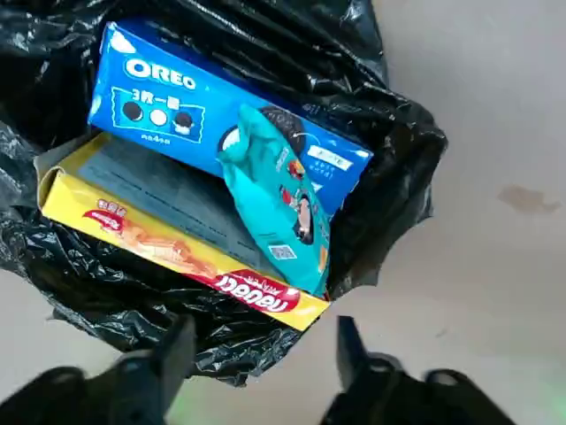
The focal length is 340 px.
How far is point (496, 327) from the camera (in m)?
0.45
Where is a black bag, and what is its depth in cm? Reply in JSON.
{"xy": [311, 52], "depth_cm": 20.4}
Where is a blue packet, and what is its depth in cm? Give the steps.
Location: (162, 97)
Opposite edges: (204, 170), (243, 81)
Apparent span = √((243 - 204)² + (170 - 81)²) = 97 px
Physical span ≈ 6.2 cm
Depth = focal length · physical span / apparent span = 340 · 6.2 / 97 = 21.7 cm
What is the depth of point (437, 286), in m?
0.39
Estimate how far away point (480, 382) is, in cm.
52.4
